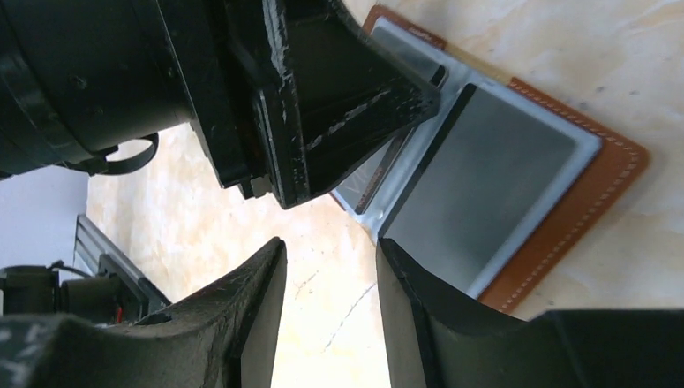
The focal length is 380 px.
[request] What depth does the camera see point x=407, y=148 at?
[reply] 18.3cm
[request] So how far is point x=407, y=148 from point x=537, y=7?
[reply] 7.9cm
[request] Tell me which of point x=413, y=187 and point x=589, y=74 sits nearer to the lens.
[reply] point x=589, y=74
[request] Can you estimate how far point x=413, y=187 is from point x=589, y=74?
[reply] 8.2cm
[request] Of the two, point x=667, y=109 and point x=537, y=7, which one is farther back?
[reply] point x=537, y=7
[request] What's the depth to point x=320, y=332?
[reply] 24.1cm
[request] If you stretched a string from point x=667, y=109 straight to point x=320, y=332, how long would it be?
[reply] 20.4cm
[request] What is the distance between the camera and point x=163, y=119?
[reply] 11.9cm
